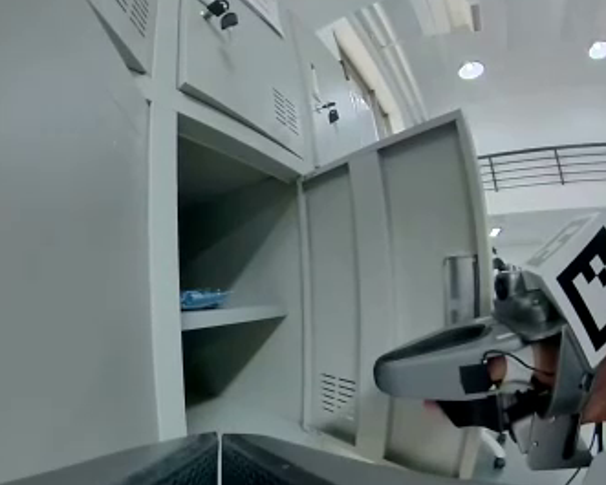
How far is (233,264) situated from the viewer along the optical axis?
56.3 centimetres

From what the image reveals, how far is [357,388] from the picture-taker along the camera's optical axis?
1.195 ft

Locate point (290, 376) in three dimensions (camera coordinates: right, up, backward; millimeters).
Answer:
(-14, -234, -456)

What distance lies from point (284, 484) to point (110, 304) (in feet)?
0.487

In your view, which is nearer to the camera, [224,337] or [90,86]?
[90,86]

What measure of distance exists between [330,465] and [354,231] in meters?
0.350

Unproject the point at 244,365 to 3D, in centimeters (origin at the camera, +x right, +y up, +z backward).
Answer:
(-11.2, -24.9, -51.8)

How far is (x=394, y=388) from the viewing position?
7.29 inches

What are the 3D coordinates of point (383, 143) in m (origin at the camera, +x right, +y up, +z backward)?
(0.105, 0.127, -0.371)

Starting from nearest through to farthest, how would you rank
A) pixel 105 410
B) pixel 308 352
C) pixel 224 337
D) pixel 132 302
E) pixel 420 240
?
pixel 105 410
pixel 132 302
pixel 420 240
pixel 308 352
pixel 224 337

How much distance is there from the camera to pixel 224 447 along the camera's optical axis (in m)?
0.080

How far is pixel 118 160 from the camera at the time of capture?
0.558 ft

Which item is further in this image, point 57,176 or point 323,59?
point 323,59

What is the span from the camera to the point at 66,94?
0.108 meters

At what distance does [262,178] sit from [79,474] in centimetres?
52.1

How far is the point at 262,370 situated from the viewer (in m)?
0.492

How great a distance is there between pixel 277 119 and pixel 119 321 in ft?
1.229

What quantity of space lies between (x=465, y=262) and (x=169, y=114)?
0.339 meters

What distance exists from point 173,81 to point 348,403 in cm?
47.5

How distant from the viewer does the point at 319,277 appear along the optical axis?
44.1cm

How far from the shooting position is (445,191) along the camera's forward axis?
12.64 inches

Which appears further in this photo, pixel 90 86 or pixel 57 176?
pixel 90 86

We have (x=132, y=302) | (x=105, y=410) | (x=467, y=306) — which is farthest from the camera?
(x=467, y=306)
